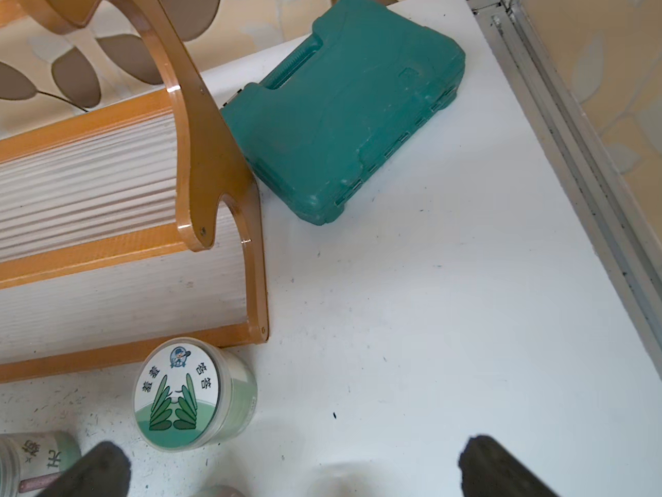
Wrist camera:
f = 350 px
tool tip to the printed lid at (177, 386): 22 centimeters
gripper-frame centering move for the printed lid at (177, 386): left: 9 centimeters, down: 12 centimeters
